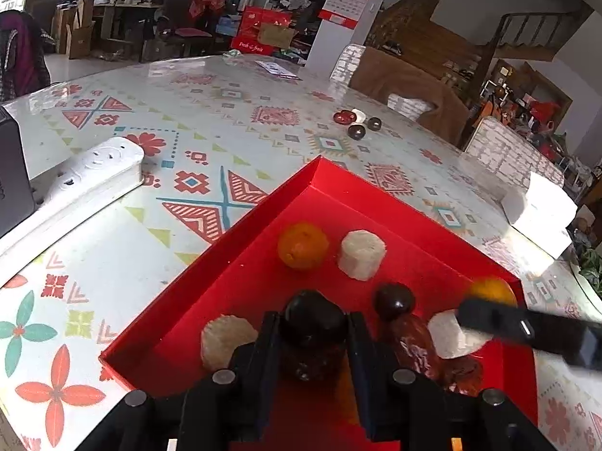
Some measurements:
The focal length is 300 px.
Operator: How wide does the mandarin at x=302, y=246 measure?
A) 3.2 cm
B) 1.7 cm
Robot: A)
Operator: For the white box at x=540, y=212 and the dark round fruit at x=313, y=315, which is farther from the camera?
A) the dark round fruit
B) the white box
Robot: B)
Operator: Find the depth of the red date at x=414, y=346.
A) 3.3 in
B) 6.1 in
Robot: B)
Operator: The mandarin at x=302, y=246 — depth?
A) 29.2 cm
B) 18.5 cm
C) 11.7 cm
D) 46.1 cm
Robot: B)
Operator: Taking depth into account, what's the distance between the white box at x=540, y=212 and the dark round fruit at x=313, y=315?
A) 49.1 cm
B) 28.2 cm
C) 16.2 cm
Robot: A)
